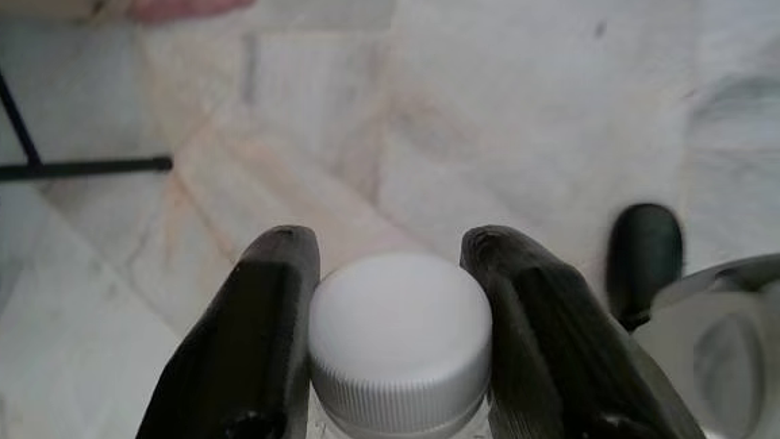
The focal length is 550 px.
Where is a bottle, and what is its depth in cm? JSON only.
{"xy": [399, 349], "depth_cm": 7.3}
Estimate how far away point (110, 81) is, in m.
0.843
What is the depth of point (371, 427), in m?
0.073
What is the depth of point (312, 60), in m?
0.711
